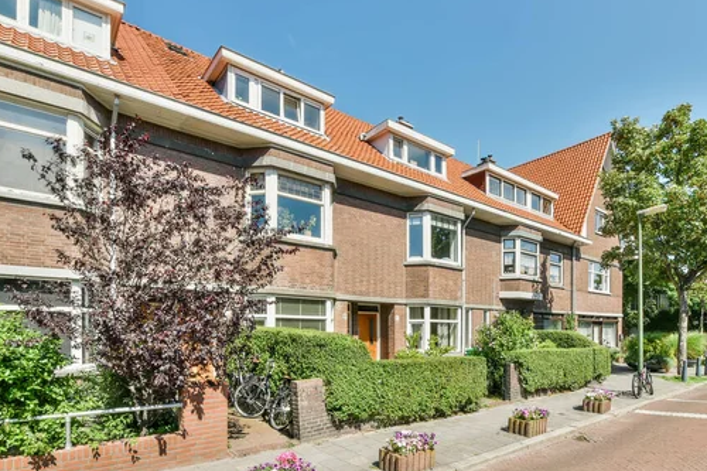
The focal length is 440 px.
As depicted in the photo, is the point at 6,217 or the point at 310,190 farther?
the point at 310,190

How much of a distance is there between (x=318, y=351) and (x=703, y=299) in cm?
3403

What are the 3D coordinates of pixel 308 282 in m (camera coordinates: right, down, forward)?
(-1.23, 1.29, 12.33)

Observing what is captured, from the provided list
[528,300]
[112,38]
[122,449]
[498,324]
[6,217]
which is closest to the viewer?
[122,449]

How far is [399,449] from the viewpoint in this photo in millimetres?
7124

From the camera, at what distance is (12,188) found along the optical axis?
847 centimetres

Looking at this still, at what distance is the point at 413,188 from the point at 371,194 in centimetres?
155

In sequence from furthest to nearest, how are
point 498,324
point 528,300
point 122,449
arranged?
point 528,300 > point 498,324 > point 122,449

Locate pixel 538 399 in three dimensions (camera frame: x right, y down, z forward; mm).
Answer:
(5756, 5100, 13508)

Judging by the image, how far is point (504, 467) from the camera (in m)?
7.78

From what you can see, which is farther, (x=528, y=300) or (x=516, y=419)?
(x=528, y=300)

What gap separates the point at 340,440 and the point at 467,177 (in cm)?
1579

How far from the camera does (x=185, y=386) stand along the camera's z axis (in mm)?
7187

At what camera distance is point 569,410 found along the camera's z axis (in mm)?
12084

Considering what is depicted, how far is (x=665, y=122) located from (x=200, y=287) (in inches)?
809

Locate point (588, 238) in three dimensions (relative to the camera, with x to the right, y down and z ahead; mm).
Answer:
(13628, 152, 24810)

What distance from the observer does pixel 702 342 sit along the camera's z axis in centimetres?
2492

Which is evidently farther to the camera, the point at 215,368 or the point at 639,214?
the point at 639,214

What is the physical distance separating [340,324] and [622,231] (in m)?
14.1

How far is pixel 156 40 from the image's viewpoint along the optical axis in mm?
15290

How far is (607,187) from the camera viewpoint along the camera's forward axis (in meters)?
19.4

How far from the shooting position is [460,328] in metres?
16.8

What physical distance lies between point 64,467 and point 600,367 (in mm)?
16948
